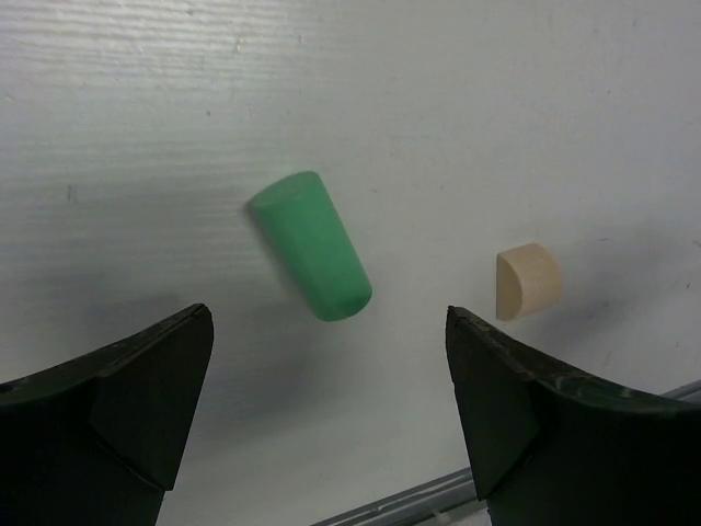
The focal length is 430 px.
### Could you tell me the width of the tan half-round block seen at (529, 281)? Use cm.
It's about 3.7 cm across.

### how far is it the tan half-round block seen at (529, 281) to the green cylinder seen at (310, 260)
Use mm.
Around 137 mm, point to point.

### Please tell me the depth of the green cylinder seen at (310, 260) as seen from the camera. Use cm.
Depth: 17.5 cm.

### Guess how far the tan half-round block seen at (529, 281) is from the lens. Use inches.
Close to 9.5 in.

